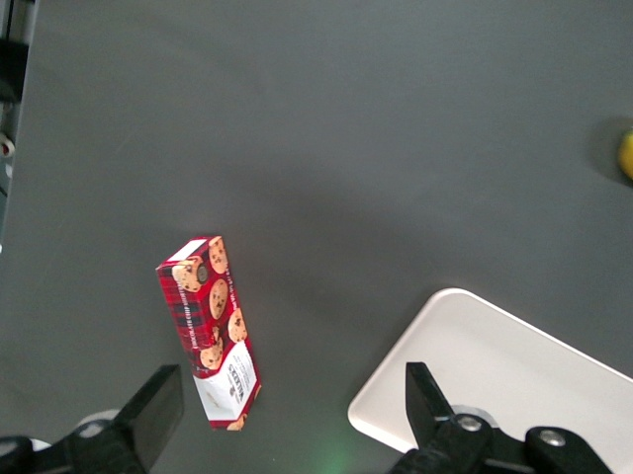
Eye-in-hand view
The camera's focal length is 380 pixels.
From the camera, how far is pixel (293, 422)?
Answer: 595 mm
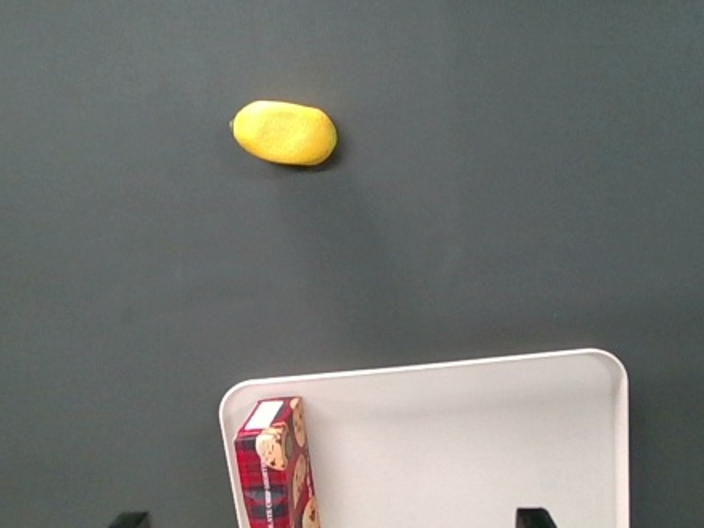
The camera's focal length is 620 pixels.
From the camera, how far is pixel (684, 23)?
Answer: 515 mm
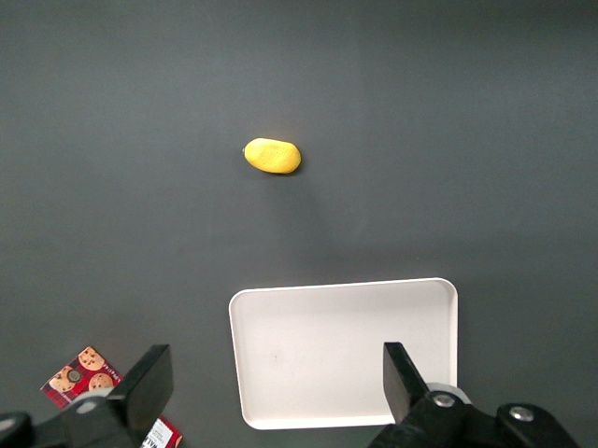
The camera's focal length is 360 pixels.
From the camera, how far is pixel (521, 410)?
Answer: 95 mm
